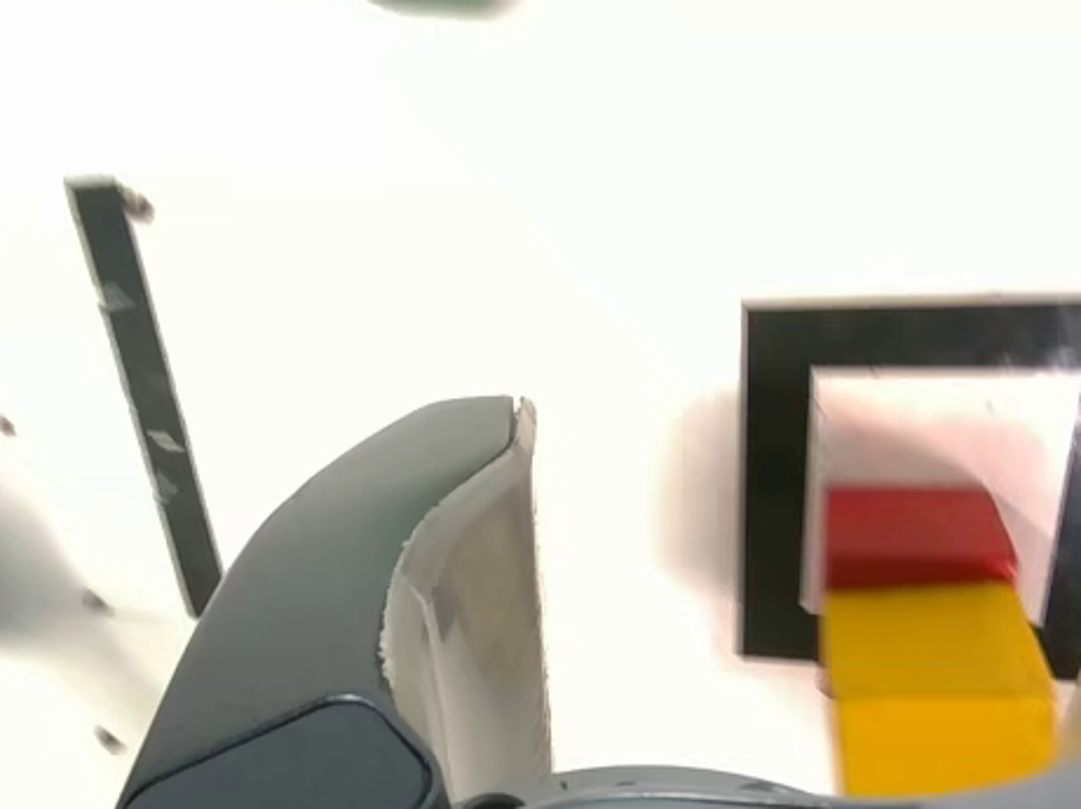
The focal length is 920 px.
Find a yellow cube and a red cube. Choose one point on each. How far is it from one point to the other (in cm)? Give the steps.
Yellow cube: at (946, 683), depth ≈ 17.4 cm
Red cube: at (915, 531), depth ≈ 21.6 cm
Offset in the image plane ≈ 3.0 cm
Depth offset = 21.6 − 17.4 = 4.2 cm
Straight-line distance = √(offset in the image plane² + depth offset²) = √(3.0² + 4.2²) = 5.2 cm
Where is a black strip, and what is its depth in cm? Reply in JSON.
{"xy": [148, 423], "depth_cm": 29.3}
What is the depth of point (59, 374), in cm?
29.3
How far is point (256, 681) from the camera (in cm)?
7.8
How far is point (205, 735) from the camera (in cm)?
7.4
